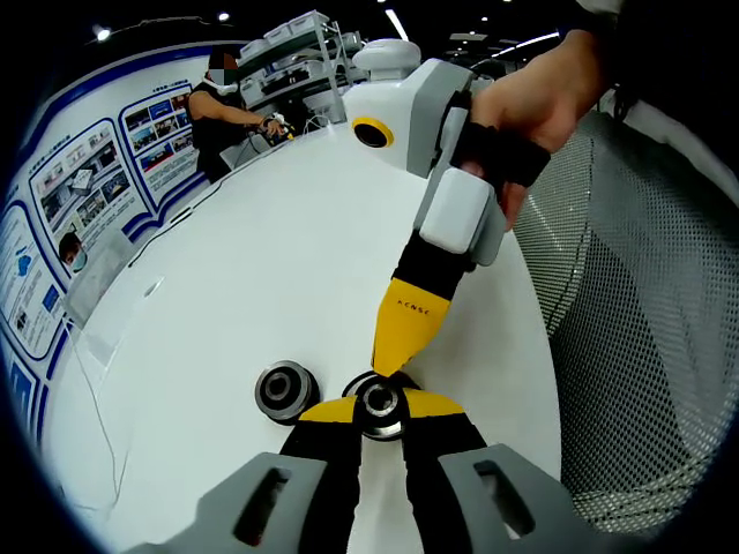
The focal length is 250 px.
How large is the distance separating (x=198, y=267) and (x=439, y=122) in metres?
0.412

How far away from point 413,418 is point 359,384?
6.0cm

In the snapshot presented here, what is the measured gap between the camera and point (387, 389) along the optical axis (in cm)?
12.7

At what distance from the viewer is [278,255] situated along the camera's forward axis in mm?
289

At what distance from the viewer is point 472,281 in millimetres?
196

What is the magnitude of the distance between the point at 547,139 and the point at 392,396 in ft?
0.593

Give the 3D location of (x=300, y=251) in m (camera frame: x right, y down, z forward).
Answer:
(-0.093, -0.039, 0.284)

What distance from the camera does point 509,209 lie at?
0.437 feet

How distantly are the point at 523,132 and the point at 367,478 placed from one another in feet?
0.725

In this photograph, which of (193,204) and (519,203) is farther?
(193,204)

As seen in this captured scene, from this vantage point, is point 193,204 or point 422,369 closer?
point 422,369

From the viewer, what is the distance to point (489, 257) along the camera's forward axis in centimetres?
10.6

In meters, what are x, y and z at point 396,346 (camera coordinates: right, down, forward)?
(0.009, 0.028, 0.106)

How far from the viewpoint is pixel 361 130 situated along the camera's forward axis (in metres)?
0.130

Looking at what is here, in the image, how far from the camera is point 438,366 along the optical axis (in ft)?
0.493

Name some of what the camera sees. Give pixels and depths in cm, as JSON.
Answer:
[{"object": "wheel", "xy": [379, 402], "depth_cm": 12.7}]

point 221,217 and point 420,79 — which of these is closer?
point 420,79

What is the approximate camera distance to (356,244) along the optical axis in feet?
0.878
